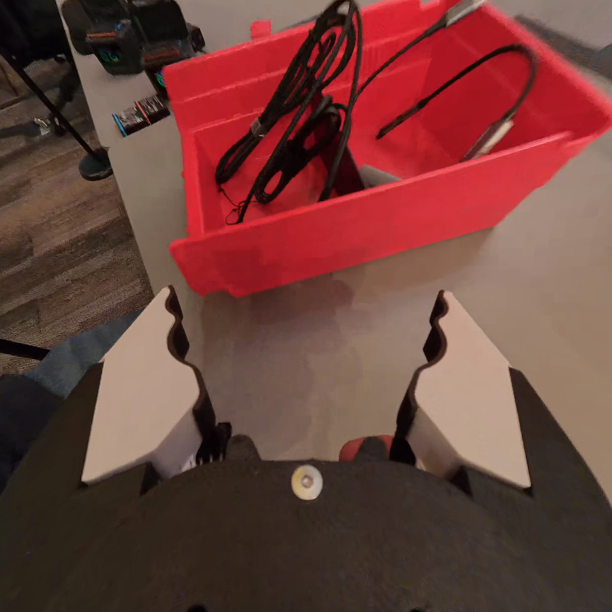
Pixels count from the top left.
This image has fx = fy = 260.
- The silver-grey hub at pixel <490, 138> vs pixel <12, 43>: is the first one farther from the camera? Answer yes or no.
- no
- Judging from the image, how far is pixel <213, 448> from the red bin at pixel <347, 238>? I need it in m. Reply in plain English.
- A string stretched from pixel <213, 448> to the red bin at pixel <347, 238> would measure 0.192 m.
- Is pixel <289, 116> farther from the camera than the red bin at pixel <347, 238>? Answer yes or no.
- yes
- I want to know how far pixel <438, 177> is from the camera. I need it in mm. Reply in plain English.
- Relative to the camera, pixel <438, 177> sits at a depth of 155 mm.
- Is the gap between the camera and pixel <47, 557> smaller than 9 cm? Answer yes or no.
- yes
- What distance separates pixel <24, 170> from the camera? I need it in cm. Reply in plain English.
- From where the picture was taken, pixel <24, 170> is about 158.4 cm away.
